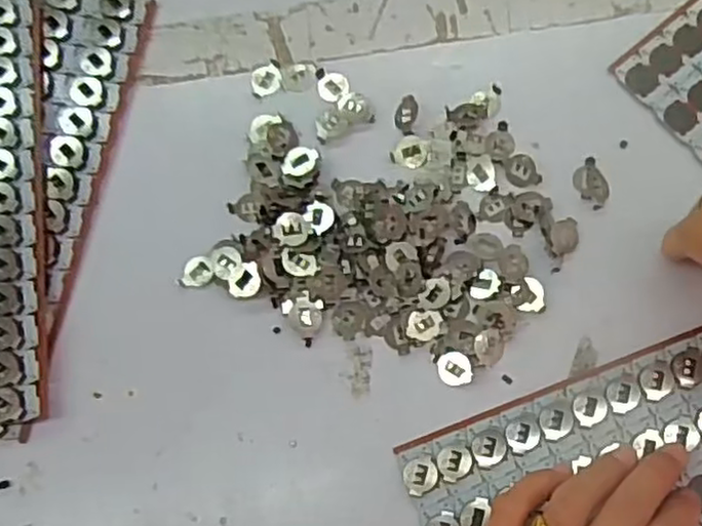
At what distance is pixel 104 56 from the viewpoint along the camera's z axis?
444 millimetres

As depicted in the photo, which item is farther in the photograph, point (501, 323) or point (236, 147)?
point (236, 147)

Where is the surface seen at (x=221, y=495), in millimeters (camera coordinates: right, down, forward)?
(-62, 118, 356)

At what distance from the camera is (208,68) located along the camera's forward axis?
0.438m

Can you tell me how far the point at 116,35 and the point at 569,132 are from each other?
25.2 cm

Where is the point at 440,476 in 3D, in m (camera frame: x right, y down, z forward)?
(0.045, 0.105, 0.334)

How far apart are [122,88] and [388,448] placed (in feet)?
0.806

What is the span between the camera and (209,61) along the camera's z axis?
440 mm

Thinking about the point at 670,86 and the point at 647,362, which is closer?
the point at 647,362

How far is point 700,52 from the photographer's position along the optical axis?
0.388 meters

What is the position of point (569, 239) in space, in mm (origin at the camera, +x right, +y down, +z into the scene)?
(116, -12, 364)

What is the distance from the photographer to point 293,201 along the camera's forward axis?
399 mm

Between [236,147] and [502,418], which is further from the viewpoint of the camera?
[236,147]

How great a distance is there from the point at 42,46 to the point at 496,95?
0.246 metres

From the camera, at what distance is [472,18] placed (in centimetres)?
42.2

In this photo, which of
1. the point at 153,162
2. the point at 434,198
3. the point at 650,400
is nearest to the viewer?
the point at 650,400

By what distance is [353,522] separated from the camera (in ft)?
1.110

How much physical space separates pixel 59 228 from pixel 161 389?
4.02 inches

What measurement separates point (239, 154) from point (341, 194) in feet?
0.194

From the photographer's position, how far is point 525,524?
29.5 centimetres

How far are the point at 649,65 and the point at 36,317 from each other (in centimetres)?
34.9

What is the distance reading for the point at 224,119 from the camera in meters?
0.423

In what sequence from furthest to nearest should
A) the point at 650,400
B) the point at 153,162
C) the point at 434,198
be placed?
1. the point at 153,162
2. the point at 434,198
3. the point at 650,400
